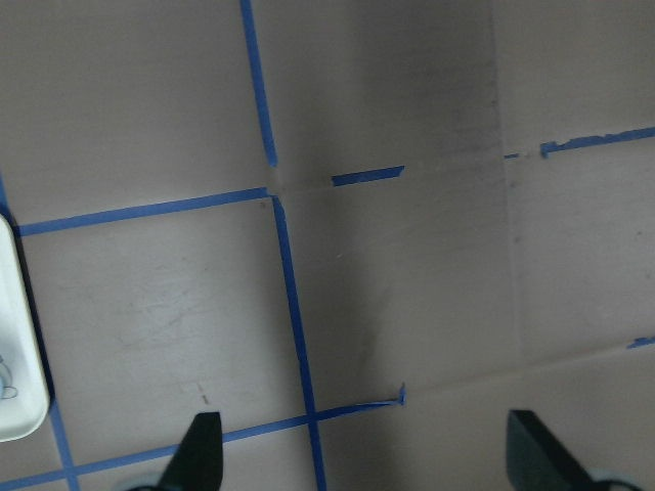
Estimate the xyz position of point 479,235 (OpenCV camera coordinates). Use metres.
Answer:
(0.157, -0.010, 0.502)

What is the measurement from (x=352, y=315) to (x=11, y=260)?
1.052 ft

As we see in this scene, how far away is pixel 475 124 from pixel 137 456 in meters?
0.479

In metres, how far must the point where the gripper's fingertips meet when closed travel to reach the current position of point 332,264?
0.321

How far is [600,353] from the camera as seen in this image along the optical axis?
0.549 metres

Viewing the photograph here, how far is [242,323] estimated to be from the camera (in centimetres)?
47.2

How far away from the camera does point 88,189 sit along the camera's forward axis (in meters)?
0.430

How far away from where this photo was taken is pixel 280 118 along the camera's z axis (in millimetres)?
450

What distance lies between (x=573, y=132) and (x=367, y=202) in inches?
9.29

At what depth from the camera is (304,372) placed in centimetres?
49.0

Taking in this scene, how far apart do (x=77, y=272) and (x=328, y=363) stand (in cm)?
25.8

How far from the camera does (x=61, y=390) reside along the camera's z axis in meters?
0.451

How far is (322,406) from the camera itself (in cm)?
49.9

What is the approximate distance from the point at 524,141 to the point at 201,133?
12.91 inches

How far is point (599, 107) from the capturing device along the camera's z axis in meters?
0.505

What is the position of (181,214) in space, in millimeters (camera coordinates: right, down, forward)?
(-142, -29, 447)

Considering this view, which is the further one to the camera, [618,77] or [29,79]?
[618,77]

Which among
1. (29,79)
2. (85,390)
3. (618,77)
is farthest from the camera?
(618,77)

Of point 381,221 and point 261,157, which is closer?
point 261,157

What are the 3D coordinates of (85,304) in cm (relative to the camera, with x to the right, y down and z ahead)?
(-23.1, 5.6, 44.4)

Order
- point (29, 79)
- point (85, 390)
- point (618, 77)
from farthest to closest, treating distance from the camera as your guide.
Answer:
point (618, 77)
point (85, 390)
point (29, 79)

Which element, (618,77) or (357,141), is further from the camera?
(618,77)

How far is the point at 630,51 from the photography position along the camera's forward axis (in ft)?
1.647

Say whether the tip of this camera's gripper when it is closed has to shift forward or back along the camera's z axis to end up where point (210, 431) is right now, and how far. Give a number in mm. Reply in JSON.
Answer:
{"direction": "back", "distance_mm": 28}

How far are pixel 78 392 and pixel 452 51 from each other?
494 mm

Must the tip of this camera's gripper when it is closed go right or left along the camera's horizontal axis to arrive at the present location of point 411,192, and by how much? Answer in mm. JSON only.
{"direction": "right", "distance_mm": 70}

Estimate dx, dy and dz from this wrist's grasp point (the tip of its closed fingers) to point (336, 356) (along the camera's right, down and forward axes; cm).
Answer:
(-0.7, 5.8, 33.3)
